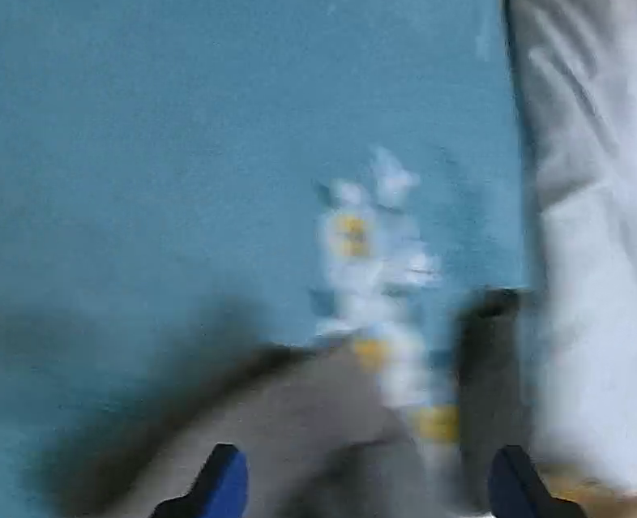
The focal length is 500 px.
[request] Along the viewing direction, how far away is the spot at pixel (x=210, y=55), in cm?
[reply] About 20.2 cm.
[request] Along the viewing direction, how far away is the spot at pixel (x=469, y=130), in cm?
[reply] About 35.1 cm.
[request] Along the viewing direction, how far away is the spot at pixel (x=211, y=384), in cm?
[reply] About 19.7 cm.
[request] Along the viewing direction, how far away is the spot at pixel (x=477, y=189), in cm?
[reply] About 35.3 cm.
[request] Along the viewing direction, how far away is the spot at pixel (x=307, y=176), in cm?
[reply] About 24.0 cm.
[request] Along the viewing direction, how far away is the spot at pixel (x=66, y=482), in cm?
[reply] About 14.8 cm.
